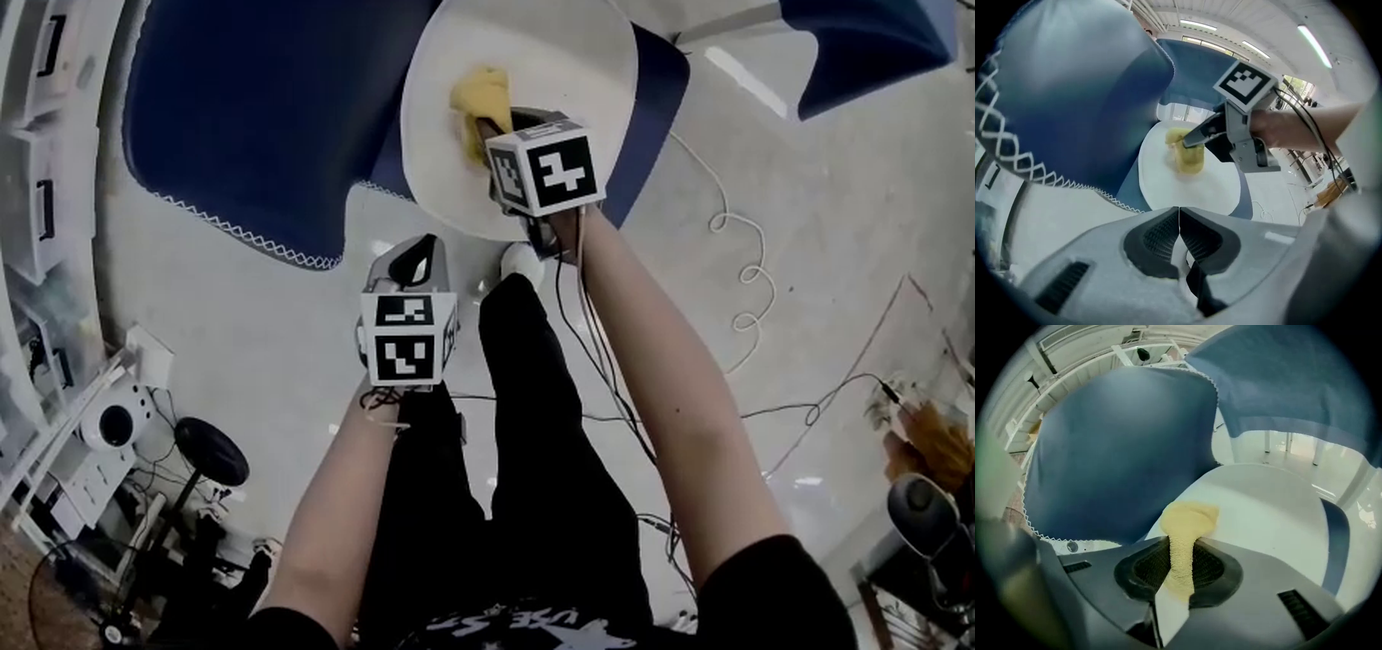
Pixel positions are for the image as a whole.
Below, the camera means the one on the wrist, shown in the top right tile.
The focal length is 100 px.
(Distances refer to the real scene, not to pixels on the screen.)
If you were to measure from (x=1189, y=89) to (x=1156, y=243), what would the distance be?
0.553 meters

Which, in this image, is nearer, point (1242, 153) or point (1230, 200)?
point (1242, 153)

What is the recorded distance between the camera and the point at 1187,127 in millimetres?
394

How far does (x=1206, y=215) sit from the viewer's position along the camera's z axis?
0.263 feet

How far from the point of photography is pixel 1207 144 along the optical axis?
18.8 cm

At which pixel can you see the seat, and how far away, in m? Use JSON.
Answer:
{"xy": [1209, 187], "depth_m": 0.232}

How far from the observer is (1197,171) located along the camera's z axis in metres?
0.209

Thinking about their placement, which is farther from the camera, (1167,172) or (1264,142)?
(1167,172)

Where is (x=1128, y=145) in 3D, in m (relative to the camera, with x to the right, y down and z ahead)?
(-0.120, -0.035, 0.211)

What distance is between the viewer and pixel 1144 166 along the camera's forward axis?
0.230 meters

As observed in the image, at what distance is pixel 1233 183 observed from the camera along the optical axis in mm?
253

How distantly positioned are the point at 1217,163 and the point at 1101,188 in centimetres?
30.4

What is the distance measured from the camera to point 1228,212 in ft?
0.650

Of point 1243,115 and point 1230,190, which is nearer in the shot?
point 1243,115

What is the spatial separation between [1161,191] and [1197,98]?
0.485 meters

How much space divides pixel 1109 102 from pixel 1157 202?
0.205m

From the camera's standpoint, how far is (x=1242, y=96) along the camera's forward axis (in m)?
0.090

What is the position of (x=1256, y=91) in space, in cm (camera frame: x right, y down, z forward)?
(9.1, -8.1, 7.9)
